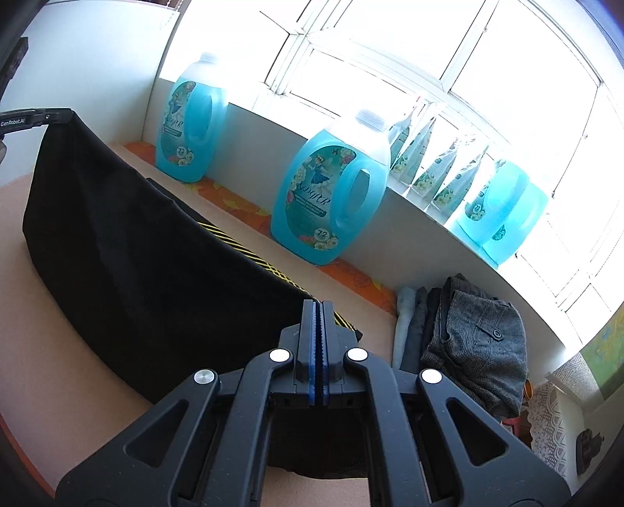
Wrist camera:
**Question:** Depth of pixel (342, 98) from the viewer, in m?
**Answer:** approx. 1.002 m

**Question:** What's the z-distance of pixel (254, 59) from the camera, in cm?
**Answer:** approx. 77.9 cm

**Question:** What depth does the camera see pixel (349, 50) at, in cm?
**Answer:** approx. 81.5 cm

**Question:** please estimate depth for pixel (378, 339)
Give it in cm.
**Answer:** approx. 36.6 cm

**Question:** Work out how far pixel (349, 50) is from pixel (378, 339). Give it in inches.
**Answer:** approx. 45.3 in

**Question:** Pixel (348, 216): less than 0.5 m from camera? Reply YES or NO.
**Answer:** YES

